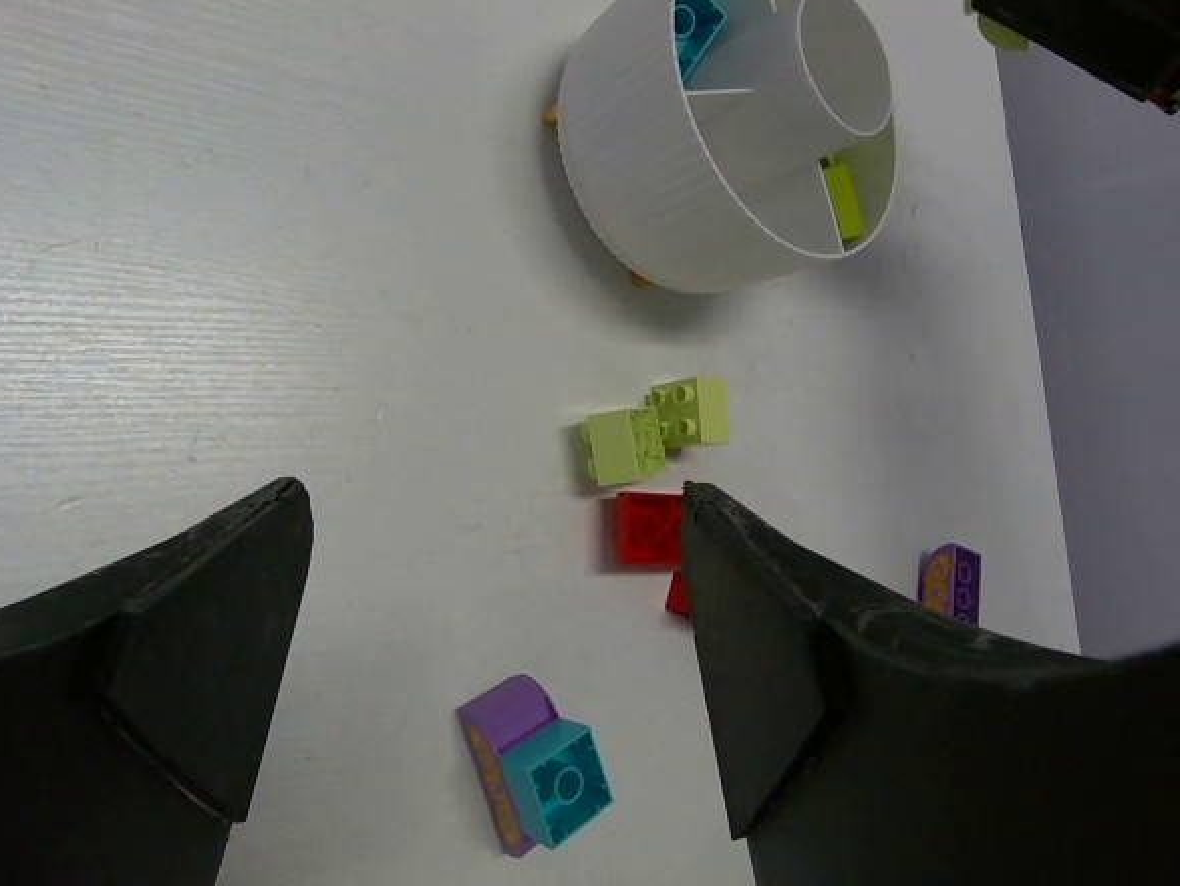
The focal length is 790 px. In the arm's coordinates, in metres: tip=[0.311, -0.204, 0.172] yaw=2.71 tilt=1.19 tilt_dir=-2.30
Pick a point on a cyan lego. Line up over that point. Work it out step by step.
Cyan lego: at (697, 21)
Spot straight below the gripper: (242, 533)
Error right in the picture: about 0.153 m
Error up in the picture: about 0.221 m
Picture right, in the arm's axes = (cos(yaw), sin(yaw)) = (cos(2.71), sin(2.71)) = (-0.908, 0.418)
Picture up, in the arm's axes = (-sin(yaw), cos(yaw)) = (-0.418, -0.908)
Move = error right * picture right + error up * picture up = 0.153 * (-0.908, 0.418) + 0.221 * (-0.418, -0.908) = (-0.231, -0.137) m
Goal = tip + move = (0.311, -0.204) + (-0.231, -0.137) = (0.080, -0.341) m
Length of the move = sqrt((-0.231)^2 + (-0.137)^2) = 0.269 m
Lined up before moving (within 0.02 m)? 0.269 >= 0.02, so no
